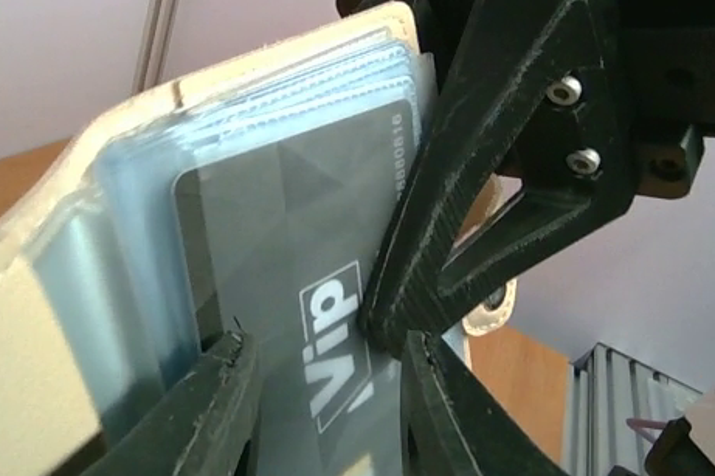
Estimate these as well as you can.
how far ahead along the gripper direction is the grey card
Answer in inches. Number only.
0.5
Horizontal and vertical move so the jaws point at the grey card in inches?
left 0.3, up 0.8
